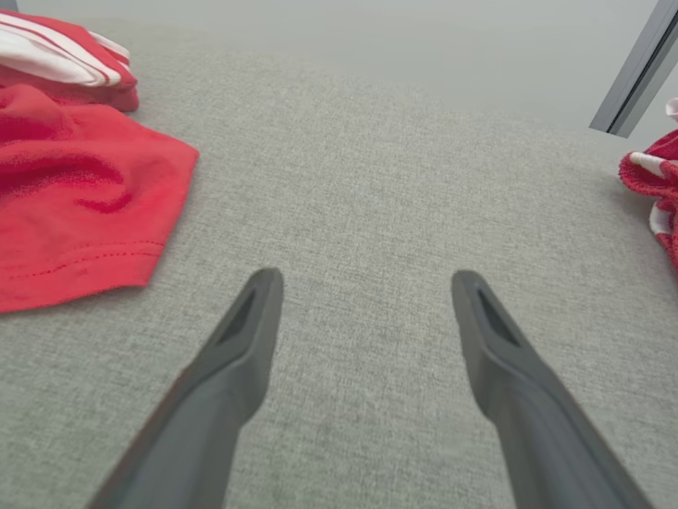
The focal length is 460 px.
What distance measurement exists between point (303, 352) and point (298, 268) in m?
0.040

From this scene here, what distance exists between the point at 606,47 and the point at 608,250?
51.9cm

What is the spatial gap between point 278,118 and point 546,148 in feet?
0.623

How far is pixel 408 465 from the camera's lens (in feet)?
0.475

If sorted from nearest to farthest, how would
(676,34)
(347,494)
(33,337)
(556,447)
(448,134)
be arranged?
(556,447) < (347,494) < (33,337) < (448,134) < (676,34)

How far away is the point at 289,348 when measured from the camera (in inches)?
6.62

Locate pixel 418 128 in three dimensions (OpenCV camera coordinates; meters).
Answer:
(0.054, -0.086, 0.306)

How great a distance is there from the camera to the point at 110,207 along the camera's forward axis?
185 millimetres

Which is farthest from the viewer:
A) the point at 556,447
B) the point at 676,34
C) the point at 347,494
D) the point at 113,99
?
the point at 676,34

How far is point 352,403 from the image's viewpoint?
0.156m

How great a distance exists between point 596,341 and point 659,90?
620 millimetres

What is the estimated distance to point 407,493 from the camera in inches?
5.49

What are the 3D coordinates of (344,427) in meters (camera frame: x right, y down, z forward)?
(0.002, 0.057, 0.151)

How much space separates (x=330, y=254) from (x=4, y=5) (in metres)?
0.878

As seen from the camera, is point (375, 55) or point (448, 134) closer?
point (448, 134)

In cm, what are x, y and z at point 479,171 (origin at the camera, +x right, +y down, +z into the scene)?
(8.7, -5.1, 27.3)

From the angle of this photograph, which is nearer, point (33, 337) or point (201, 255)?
point (33, 337)

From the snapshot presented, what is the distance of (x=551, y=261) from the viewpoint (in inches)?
8.56

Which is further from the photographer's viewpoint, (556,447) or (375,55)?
(375,55)

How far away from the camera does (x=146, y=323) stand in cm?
16.9

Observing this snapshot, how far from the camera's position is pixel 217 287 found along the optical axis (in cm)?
18.3

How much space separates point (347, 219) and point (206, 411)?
0.157 meters

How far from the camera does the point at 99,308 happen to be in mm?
170
